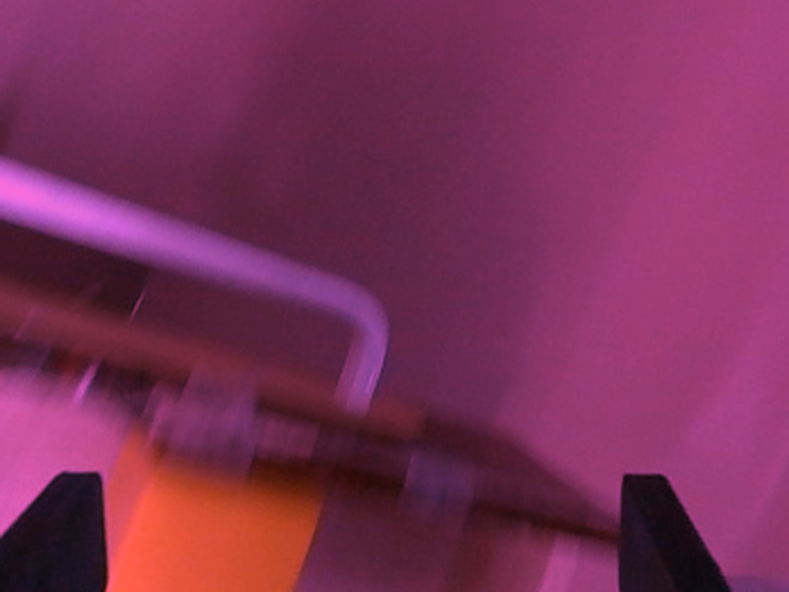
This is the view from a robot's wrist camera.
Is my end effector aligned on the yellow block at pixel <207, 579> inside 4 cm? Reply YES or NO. NO
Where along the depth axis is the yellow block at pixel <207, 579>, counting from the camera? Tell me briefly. 25.0 cm from the camera.
